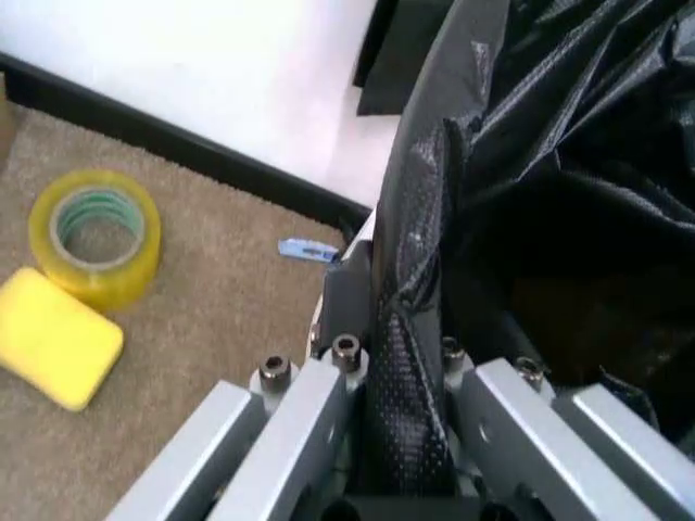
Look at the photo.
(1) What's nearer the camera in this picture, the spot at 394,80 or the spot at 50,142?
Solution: spot at 394,80
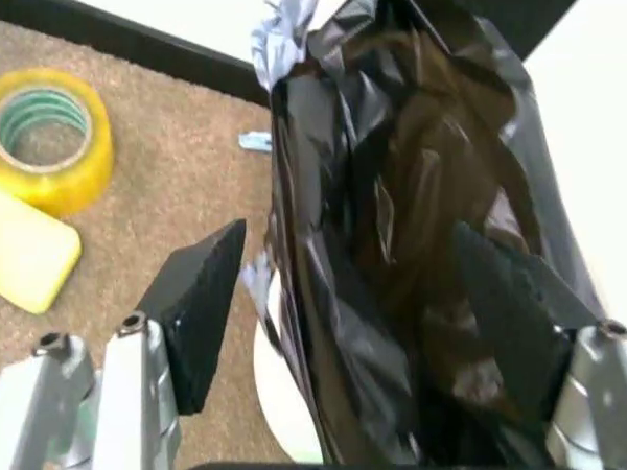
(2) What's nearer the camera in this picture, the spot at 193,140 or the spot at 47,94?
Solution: spot at 47,94
